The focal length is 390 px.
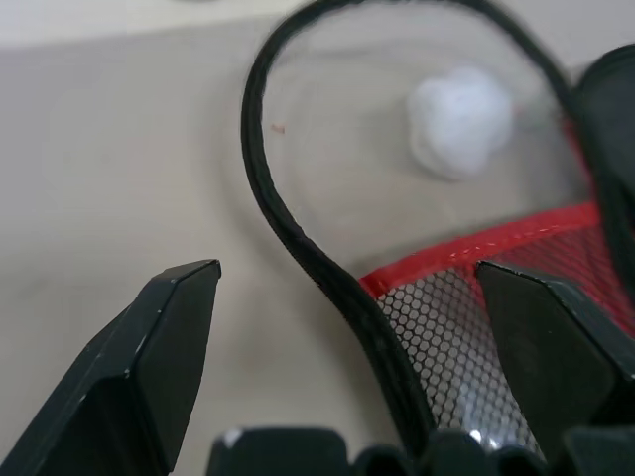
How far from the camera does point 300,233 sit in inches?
4.87

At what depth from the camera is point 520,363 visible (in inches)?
3.17

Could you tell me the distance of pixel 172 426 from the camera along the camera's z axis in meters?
0.070

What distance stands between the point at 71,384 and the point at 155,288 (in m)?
0.021

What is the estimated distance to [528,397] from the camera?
3.06 inches

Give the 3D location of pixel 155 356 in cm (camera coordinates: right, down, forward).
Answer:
(-2.7, 1.9, 6.4)

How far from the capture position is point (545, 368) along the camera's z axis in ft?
0.239

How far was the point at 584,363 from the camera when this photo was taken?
0.064 m

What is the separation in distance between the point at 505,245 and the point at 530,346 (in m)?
0.073

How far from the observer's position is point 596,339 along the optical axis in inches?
2.47

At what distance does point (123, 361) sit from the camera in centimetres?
6.0

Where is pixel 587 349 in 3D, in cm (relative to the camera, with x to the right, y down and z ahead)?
(4.4, 1.8, 6.3)

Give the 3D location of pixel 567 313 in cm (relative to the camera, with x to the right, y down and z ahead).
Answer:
(4.4, 1.3, 6.8)

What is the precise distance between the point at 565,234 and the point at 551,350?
97 millimetres

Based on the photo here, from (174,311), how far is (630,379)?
0.242ft

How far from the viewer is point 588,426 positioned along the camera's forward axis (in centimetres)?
6.3
